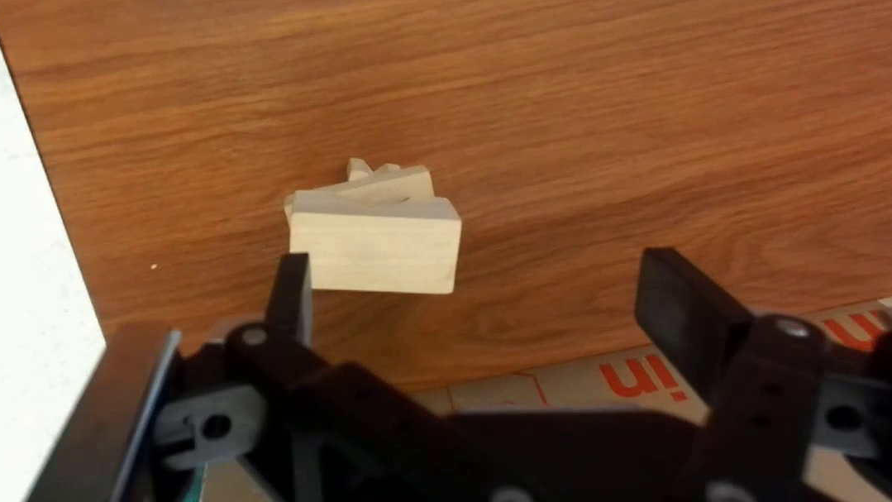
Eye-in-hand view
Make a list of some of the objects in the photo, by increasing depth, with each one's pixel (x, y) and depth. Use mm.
1. light wooden block: [408, 246]; 213 mm
2. light wooden block: [416, 182]; 234 mm
3. light wooden block: [356, 169]; 260 mm

